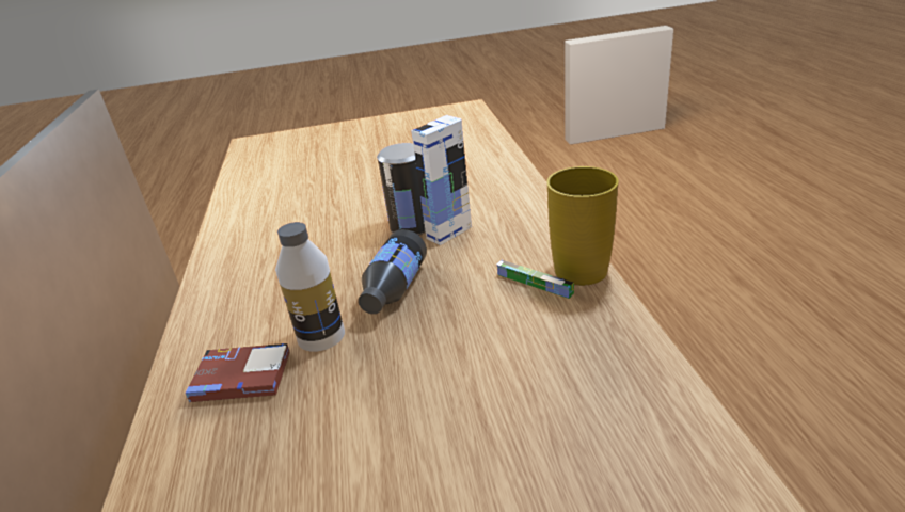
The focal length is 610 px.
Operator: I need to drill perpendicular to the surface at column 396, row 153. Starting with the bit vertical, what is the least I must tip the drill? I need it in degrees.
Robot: 0
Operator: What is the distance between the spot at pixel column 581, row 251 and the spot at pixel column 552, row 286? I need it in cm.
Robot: 5.5
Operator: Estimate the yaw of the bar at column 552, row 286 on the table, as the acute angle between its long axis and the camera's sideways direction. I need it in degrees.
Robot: 38
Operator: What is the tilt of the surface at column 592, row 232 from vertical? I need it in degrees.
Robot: 2
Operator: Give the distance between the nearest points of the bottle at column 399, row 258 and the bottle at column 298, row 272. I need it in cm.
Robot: 2.3
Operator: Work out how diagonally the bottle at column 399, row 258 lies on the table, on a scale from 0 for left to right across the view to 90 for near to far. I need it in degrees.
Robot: 73
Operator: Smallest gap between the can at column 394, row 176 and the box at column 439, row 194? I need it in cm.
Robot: 1.2
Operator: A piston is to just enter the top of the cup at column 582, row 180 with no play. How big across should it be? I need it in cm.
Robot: 7.6
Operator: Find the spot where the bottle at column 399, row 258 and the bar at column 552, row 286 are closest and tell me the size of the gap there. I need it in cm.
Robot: 9.5
